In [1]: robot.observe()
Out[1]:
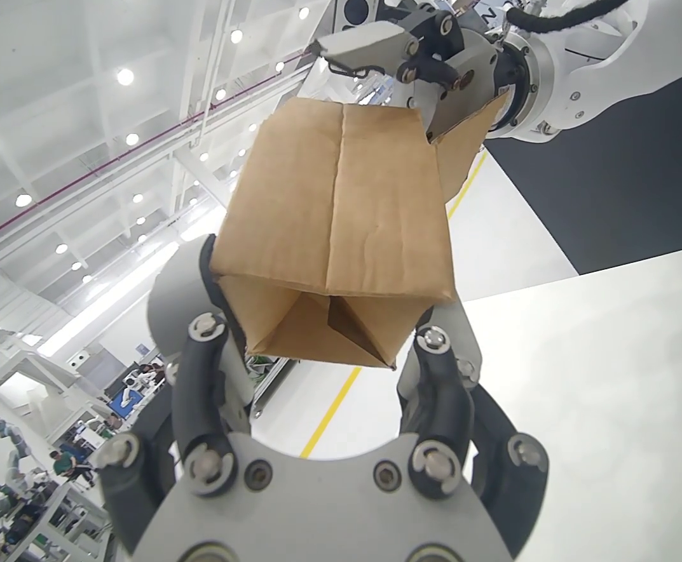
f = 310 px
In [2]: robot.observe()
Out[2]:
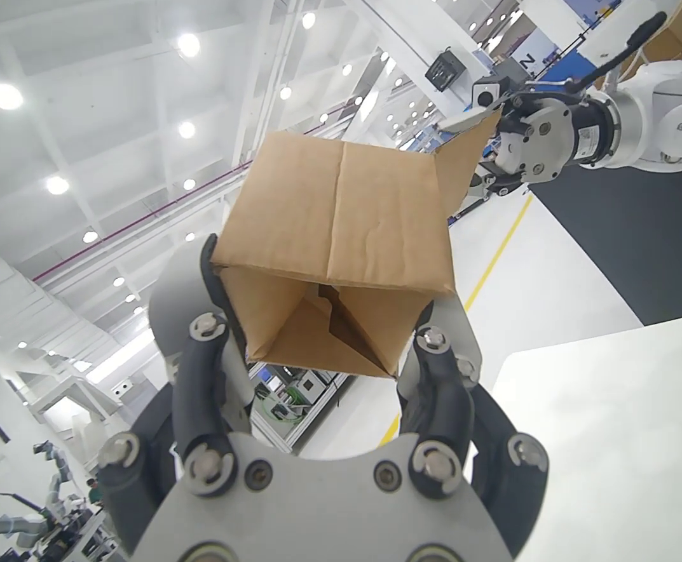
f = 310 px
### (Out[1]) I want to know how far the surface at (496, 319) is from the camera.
0.55m

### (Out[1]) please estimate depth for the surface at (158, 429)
0.08m

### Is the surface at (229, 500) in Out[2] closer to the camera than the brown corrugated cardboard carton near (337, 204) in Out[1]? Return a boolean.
True

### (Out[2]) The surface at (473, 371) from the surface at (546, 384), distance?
0.55m

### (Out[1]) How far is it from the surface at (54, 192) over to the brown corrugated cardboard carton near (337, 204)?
6.48m

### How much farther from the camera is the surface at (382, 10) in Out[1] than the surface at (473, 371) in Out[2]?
0.10m

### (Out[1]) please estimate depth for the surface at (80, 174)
4.57m

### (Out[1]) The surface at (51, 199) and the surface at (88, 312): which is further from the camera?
The surface at (88, 312)

